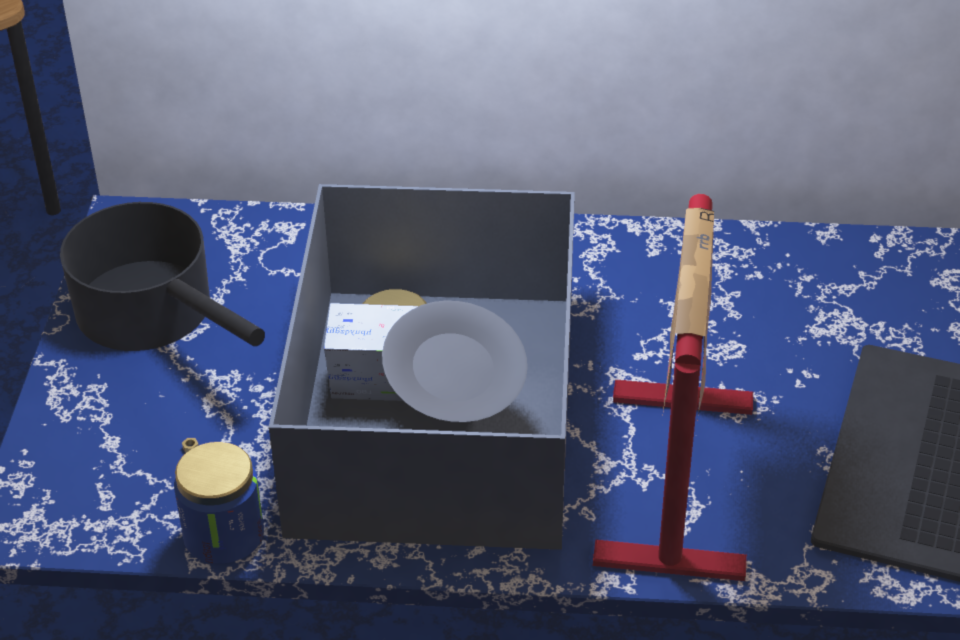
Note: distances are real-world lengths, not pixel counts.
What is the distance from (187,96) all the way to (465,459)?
29.52 inches

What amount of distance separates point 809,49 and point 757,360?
395 mm

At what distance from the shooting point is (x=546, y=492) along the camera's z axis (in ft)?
6.163

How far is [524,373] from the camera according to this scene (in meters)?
1.992

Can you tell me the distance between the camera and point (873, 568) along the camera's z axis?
1.914 m

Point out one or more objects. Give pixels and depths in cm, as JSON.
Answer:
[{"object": "pot", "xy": [137, 263], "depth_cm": 228.8}]

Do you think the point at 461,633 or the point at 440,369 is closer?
the point at 440,369

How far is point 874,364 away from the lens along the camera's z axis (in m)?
2.127

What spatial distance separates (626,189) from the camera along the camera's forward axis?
239.6 centimetres

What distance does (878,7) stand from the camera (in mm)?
2184

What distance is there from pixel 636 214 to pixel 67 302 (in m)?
0.750

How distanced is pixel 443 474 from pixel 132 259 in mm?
622

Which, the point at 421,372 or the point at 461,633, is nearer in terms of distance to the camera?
the point at 421,372

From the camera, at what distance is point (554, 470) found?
1855mm

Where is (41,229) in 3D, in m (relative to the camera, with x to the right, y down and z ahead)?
(-0.838, -0.173, 3.475)

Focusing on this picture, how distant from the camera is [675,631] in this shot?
108.13 inches

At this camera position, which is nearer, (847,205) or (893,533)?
(893,533)

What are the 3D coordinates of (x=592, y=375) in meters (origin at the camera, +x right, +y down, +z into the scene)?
(0.132, 0.065, 2.135)
